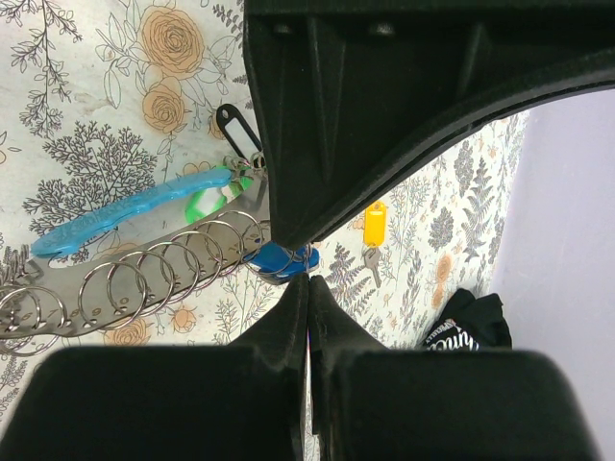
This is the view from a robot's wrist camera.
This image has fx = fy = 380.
Q: Calculate the distance from the point at 458,124 to the point at 493,107. Use millimetres.
A: 8 mm.
Q: Estimate how far the point at 504,136 lies from the point at 27,21 in the physical scene. Use millimetres.
A: 583 mm.
Q: From where the camera is, is the point at 493,107 the more distant one compared to the point at 34,178? Yes or no?
A: No.
Q: Quick one: how much further out is the point at 27,21 than the point at 458,124 (millimetres)?
A: 95 mm.
